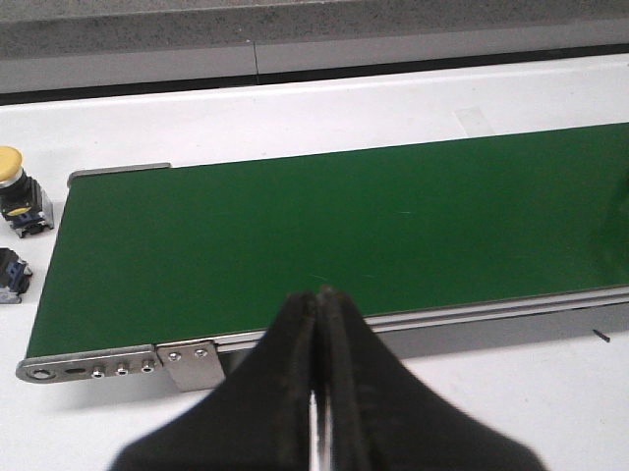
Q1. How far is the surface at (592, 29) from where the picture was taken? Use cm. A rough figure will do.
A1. 57 centimeters

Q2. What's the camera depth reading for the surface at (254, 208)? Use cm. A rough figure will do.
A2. 36 centimeters

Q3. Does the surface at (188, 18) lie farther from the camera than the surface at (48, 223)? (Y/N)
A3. Y

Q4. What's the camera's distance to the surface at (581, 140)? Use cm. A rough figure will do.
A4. 40 centimeters

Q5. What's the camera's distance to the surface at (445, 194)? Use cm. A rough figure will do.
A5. 36 centimeters

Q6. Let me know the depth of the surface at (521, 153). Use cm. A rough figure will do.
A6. 39 centimeters

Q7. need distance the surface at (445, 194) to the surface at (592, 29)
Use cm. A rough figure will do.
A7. 37 centimeters

